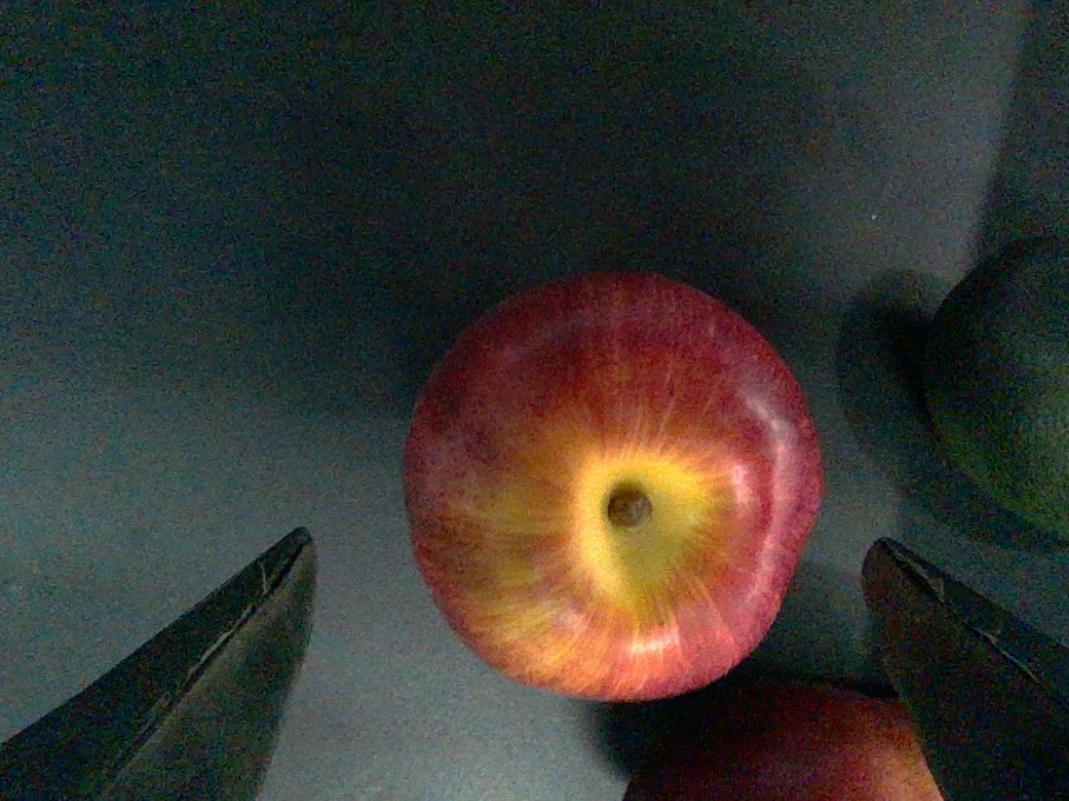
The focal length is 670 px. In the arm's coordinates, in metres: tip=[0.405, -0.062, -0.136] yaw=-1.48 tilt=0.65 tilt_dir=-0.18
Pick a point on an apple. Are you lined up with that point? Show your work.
Apple: at (612, 483)
Spot straight below the gripper: (587, 557)
Gap right in the image: about 0.003 m
Gap up in the image: about 0.012 m
Image right, in the arm's axes = (cos(yaw), sin(yaw)) = (cos(-1.48), sin(-1.48)) = (0.091, -0.996)
Image up, in the arm's axes = (-sin(yaw), cos(yaw)) = (0.996, 0.091)
Move = gap right * image right + gap up * image up = 0.003 * (0.091, -0.996) + 0.012 * (0.996, 0.091) = (0.012, -0.002) m
Goal = tip + move = (0.405, -0.062) + (0.012, -0.002) = (0.417, -0.064) m
Length of the move = sqrt(0.012^2 + (-0.002)^2) = 0.012 m
Lined up (within 0.02 m)? 0.012 < 0.02, so yes
